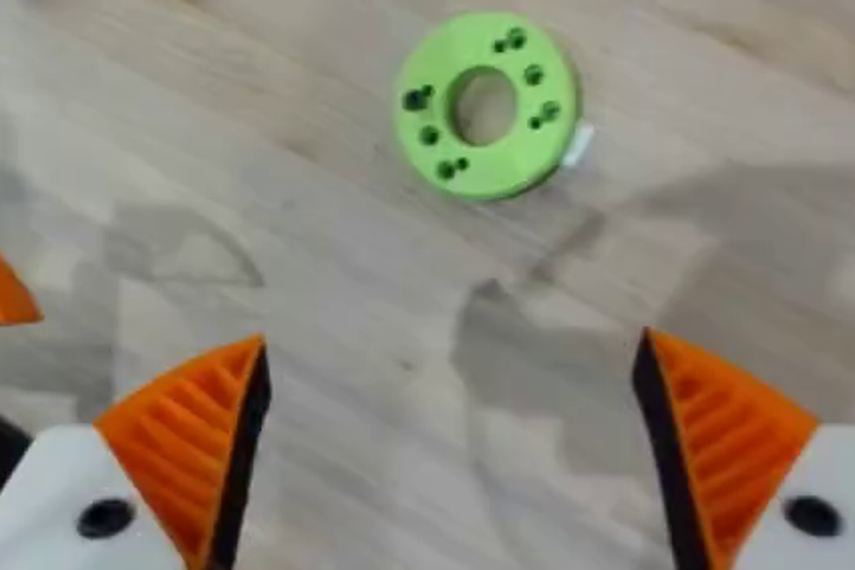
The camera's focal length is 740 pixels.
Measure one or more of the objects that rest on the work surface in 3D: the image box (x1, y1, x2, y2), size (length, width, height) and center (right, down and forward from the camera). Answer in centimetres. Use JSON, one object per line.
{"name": "green plastic ring", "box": [394, 12, 579, 199], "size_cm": [8.7, 8.6, 2.1], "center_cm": [3.0, -8.6, 37.1]}

